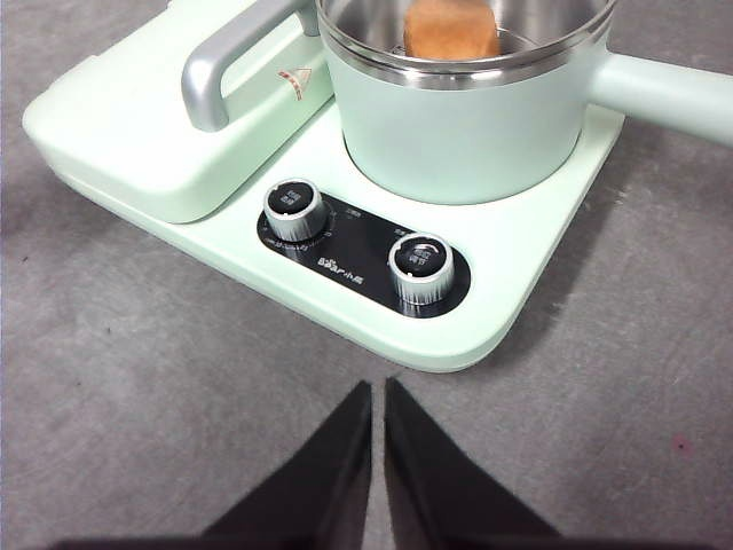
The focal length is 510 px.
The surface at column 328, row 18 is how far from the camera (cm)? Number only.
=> 26.1
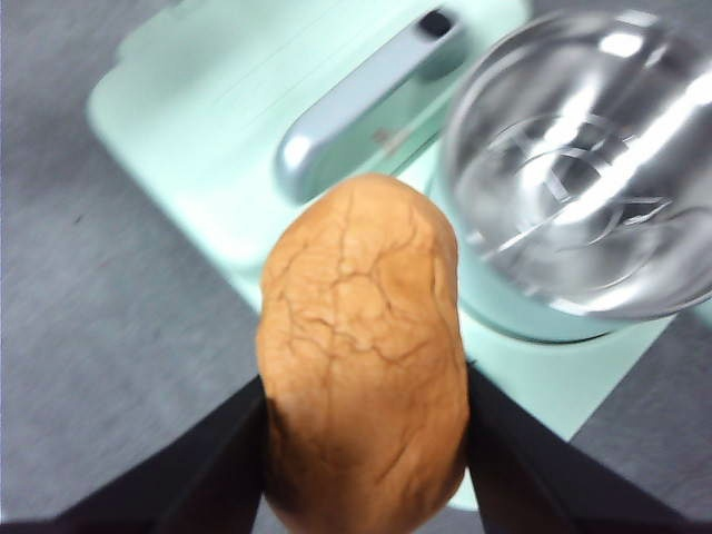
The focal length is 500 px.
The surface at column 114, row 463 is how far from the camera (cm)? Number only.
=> 33.1
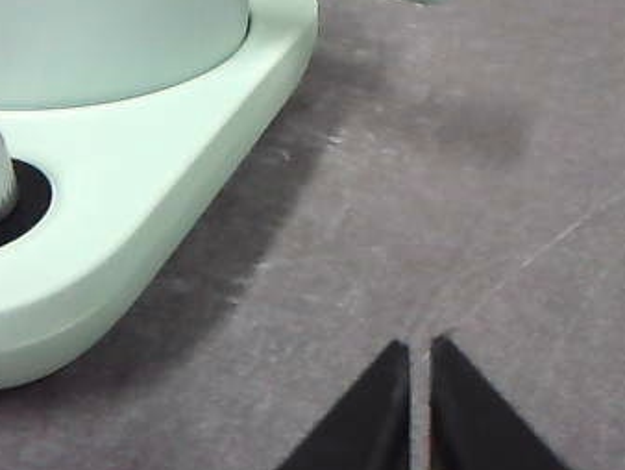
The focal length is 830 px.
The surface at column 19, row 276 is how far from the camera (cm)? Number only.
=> 23.0
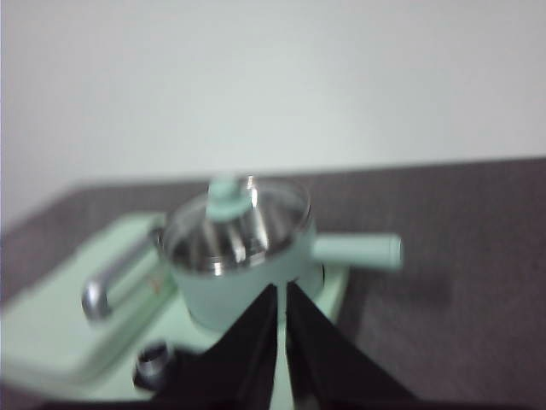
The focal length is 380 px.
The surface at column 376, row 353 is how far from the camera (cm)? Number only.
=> 38.5
